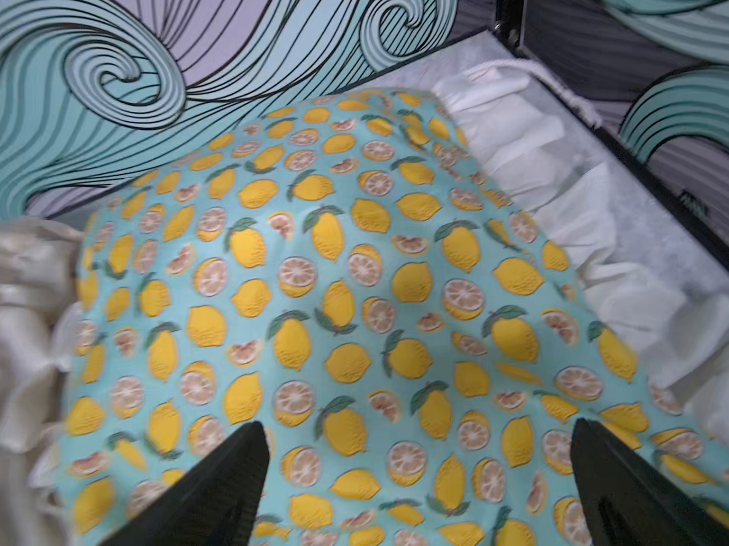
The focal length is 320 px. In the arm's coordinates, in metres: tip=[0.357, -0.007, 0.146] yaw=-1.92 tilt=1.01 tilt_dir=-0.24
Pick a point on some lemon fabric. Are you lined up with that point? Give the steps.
Lemon fabric: at (320, 286)
Going straight down, the gripper lands at: (430, 451)
Gap right in the picture: about -0.053 m
Gap up in the picture: about 0.070 m
Picture right, in the arm's axes = (cos(yaw), sin(yaw)) = (cos(-1.92), sin(-1.92)) = (-0.342, -0.940)
Picture up, in the arm's axes = (-sin(yaw), cos(yaw)) = (0.940, -0.342)
Move = gap right * picture right + gap up * picture up = -0.053 * (-0.342, -0.940) + 0.070 * (0.940, -0.342) = (0.084, 0.026) m
Goal = tip + move = (0.357, -0.007) + (0.084, 0.026) = (0.441, 0.019) m
Length of the move = sqrt(0.084^2 + 0.026^2) = 0.088 m
Lined up (within 0.02 m)? 0.088 >= 0.02, so no
